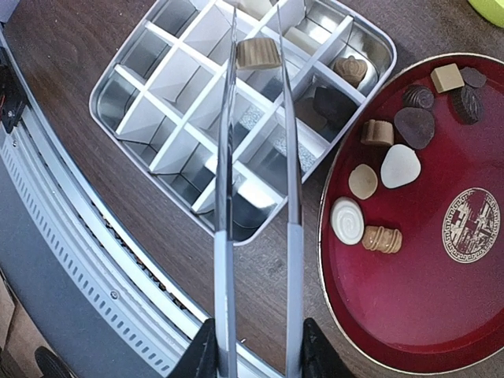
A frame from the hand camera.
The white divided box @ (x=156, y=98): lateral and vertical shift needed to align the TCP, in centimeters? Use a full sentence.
For the TCP to aim directly at the white divided box, the required in-plane correction is 7.7 centimeters to the left and 7.4 centimeters up.
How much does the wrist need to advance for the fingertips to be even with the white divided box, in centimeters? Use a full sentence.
The forward offset of the white divided box from the gripper's fingertips along the tool axis is 13.2 centimeters.
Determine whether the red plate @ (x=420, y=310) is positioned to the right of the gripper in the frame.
yep
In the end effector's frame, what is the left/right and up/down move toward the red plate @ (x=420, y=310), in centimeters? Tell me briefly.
It's 15.5 centimeters to the right and 10.2 centimeters down.
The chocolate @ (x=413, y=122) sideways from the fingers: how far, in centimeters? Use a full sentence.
Measured sideways from the fingers, the position of the chocolate @ (x=413, y=122) is 11.9 centimeters to the right.
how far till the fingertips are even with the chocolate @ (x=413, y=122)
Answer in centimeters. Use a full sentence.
The approach-axis offset between the TCP and the chocolate @ (x=413, y=122) is 11.9 centimeters.
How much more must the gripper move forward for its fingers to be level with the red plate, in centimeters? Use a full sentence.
Along the gripper's pointing direction, the red plate lies ahead of the fingertips by 7.6 centimeters.
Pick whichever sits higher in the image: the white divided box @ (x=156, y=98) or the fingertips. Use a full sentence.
The white divided box @ (x=156, y=98) is higher in the image.
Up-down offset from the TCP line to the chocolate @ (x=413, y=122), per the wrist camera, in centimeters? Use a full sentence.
For the arm to point straight at the chocolate @ (x=413, y=122), its up/down shift in the gripper's own frame is 6.1 centimeters up.
